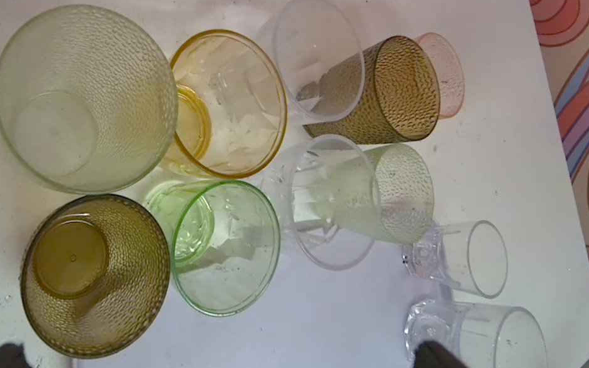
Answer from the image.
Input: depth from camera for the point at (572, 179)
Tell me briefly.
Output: 81.2 centimeters or so.
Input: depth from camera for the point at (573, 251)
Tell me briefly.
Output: 72.4 centimeters or so.
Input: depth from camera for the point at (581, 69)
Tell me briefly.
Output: 75.6 centimeters or so.
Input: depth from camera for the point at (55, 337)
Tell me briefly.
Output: 19.3 centimeters or so.
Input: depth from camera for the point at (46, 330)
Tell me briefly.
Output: 19.3 centimeters or so.
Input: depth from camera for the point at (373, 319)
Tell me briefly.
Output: 43.5 centimeters or so.
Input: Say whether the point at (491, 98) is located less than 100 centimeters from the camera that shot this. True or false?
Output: True.
